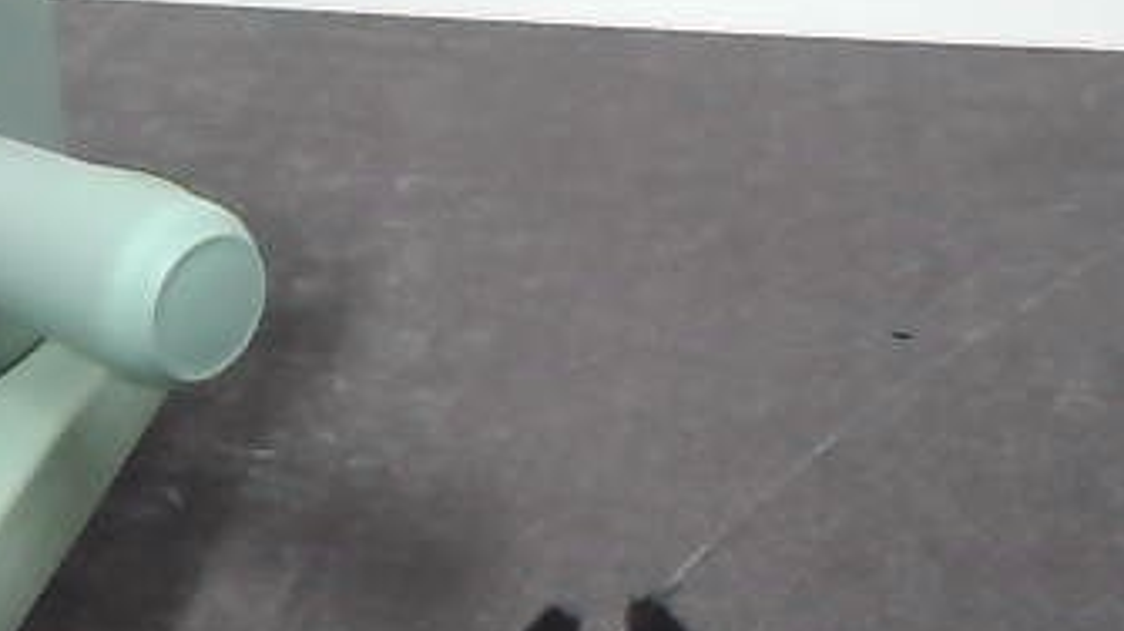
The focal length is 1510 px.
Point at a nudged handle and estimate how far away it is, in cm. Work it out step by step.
Location: (112, 263)
Edges: (4, 309), (78, 162)
Apparent size = √((78 − 4)² + (309 − 162)²) = 165 px
True size ≈ 2.7 cm
Depth = focal length × true size / apparent size = 1510 × 2.7 / 165 = 24.7 cm
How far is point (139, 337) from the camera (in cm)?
23.4
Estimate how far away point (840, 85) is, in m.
0.66
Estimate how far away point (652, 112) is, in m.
0.62
